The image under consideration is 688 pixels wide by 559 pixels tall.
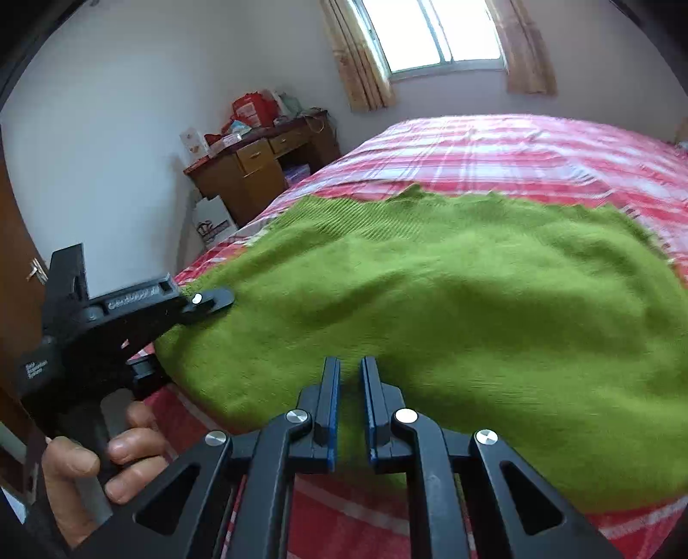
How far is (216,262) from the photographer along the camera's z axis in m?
0.331

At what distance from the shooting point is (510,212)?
8.47 inches

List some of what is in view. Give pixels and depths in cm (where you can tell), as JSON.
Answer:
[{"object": "wooden desk", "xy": [262, 168], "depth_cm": 148.3}, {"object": "window", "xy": [434, 34]}, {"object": "white paper bag", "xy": [213, 219], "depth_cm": 163.8}, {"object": "green knit sweater", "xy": [452, 310], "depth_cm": 12.8}]

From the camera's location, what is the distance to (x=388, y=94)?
1567 mm

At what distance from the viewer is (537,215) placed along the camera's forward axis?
19.3cm

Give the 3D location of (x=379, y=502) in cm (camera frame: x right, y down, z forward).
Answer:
(1.5, 9.6, 9.4)

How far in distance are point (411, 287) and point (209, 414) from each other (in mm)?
155

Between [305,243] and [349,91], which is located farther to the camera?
[349,91]

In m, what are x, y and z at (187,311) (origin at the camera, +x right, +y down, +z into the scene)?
(-0.114, 0.012, 0.166)

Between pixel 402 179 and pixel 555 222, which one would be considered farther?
pixel 402 179

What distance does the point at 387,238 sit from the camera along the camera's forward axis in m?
0.228

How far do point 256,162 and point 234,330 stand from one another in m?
1.602

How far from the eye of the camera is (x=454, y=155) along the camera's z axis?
0.423m

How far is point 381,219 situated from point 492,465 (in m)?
0.248

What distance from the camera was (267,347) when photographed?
0.157 m

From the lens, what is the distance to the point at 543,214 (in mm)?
193

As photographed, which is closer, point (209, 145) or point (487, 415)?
point (487, 415)

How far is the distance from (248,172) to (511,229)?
158.2 cm
